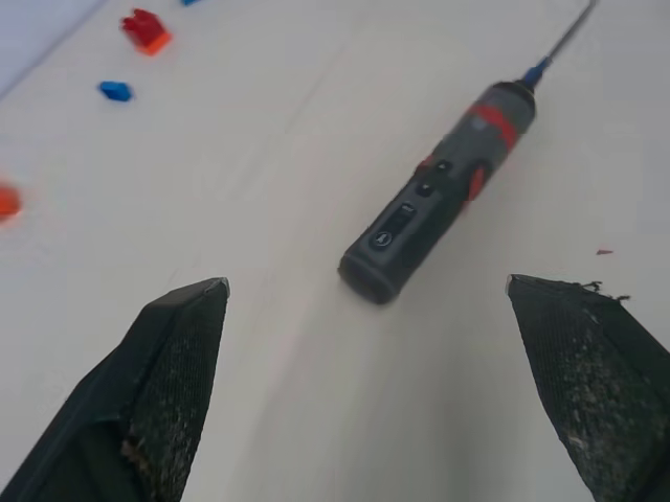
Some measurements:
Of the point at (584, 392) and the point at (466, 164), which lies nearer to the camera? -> the point at (584, 392)
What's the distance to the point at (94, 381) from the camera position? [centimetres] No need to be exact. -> about 6 centimetres
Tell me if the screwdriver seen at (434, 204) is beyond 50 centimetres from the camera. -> no
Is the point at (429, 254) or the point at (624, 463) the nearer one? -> the point at (624, 463)
